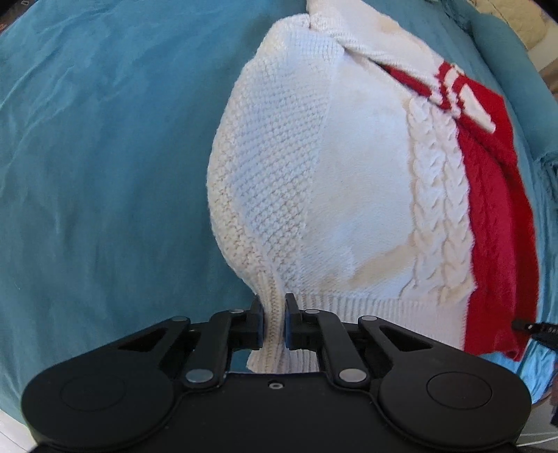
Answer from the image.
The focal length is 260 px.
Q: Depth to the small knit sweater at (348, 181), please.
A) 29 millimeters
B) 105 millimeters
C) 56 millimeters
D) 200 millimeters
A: D
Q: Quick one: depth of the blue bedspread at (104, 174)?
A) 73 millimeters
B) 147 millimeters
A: B
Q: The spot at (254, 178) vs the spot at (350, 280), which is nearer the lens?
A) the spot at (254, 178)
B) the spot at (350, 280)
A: A
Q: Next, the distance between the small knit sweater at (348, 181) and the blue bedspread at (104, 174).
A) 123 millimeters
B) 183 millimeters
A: B
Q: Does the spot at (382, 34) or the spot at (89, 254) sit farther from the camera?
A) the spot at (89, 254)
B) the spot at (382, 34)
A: B
